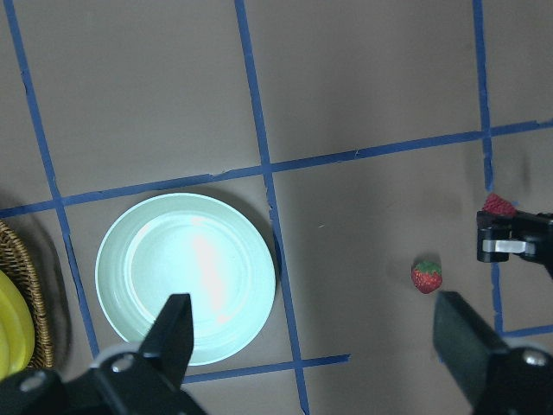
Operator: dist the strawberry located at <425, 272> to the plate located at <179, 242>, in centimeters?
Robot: 27 centimeters
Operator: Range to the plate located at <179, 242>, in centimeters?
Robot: 45 centimeters
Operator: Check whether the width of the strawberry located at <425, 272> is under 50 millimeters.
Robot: Yes
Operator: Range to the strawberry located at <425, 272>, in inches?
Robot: 17 inches
